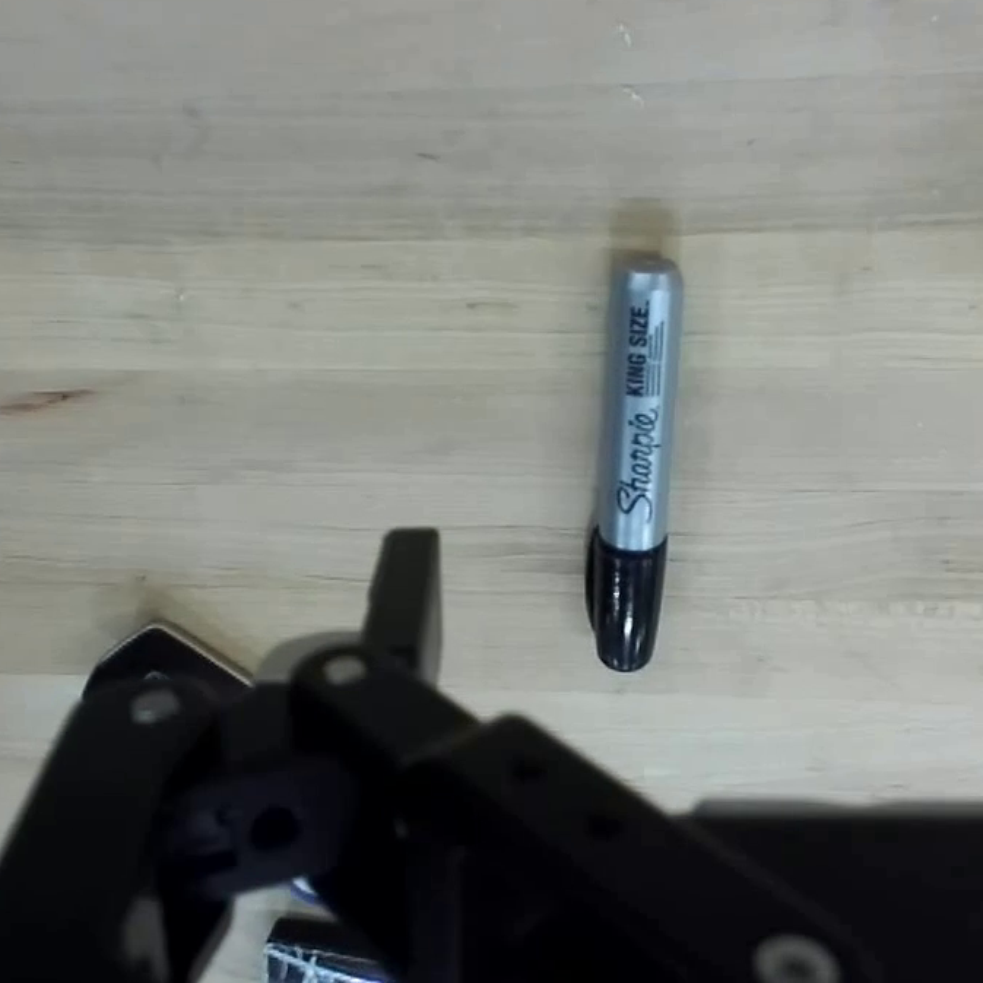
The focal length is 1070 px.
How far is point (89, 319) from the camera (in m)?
0.344
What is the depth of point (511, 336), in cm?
33.2
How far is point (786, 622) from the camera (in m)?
0.369
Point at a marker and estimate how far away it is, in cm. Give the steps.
Pixel: (624, 568)
Edge pixels: (599, 459), (669, 465)
Span in the image = sqrt((669 - 599)^2 + (465 - 459)^2) = 70 px
Real span: about 2.1 cm
Distance = focal length * real span / span in the image = 1070 * 2.1 / 70 = 32.1 cm
